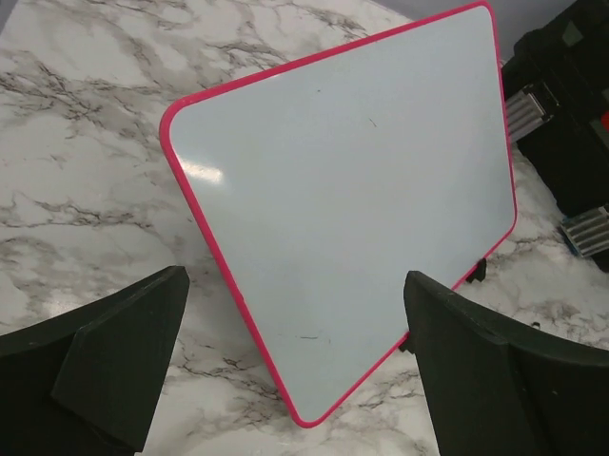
Estimate depth: the whiteboard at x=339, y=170. Roughly is fine.
=> 32 cm
Is the arm lined up on the whiteboard, give or take 5 cm? Yes or no?
=> no
